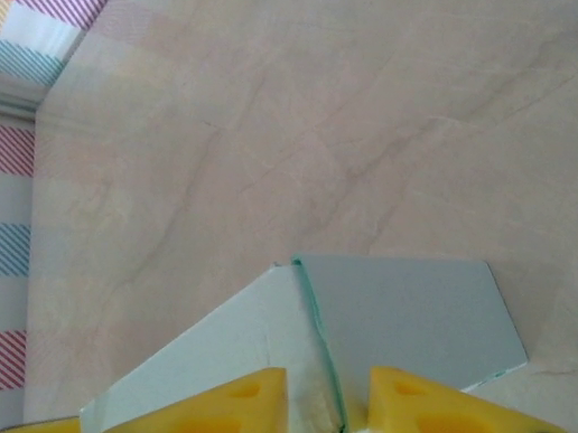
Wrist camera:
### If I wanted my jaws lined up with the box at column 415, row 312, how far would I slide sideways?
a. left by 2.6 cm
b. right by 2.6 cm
b

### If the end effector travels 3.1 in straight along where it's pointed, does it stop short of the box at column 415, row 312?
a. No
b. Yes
a

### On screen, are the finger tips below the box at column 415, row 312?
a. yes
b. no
a

